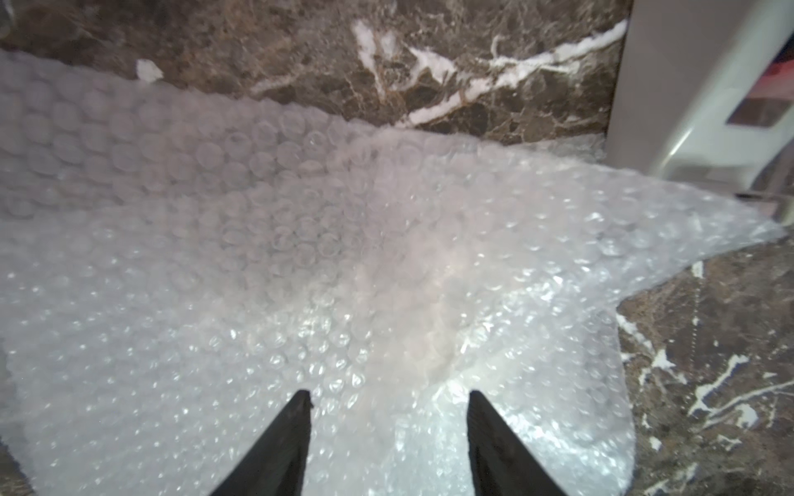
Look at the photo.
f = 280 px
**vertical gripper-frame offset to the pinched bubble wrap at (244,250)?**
3.0 cm up

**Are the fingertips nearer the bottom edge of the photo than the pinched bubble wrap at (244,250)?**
yes

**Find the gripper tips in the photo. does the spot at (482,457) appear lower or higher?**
lower

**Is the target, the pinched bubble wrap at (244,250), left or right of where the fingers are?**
left

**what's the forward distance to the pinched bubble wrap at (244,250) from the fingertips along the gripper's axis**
4.9 cm

